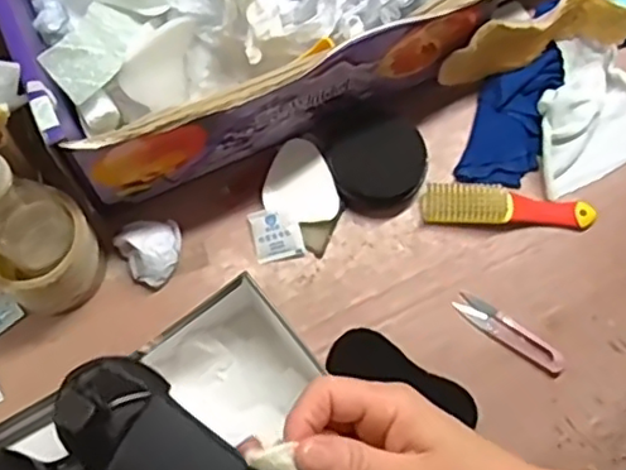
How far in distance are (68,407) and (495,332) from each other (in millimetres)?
403

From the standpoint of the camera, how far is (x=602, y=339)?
64.0 cm

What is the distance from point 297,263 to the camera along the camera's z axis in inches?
25.94

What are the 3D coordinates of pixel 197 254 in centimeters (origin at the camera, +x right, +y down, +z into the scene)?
(-10.4, 1.7, 65.7)

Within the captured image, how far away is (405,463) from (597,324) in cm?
37.2

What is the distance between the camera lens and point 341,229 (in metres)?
0.671

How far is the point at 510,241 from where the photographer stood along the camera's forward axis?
2.191 feet

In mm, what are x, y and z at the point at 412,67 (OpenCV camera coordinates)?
(91, -153, 660)

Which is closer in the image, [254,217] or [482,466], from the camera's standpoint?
[482,466]

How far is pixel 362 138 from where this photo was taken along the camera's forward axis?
2.206ft

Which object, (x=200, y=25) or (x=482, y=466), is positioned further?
(x=200, y=25)

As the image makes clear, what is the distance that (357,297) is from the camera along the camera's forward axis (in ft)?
2.155

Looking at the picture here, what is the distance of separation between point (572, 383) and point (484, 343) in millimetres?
81

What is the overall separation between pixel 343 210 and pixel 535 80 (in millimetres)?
226

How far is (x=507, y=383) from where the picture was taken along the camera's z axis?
62.9cm

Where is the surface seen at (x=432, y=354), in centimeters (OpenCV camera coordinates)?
(10.3, 10.3, 63.4)

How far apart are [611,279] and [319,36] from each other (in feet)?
1.123

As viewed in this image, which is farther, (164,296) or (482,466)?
(164,296)

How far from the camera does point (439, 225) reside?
67.7cm

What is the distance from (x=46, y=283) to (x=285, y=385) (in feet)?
0.672

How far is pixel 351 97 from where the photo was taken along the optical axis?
66.3 cm
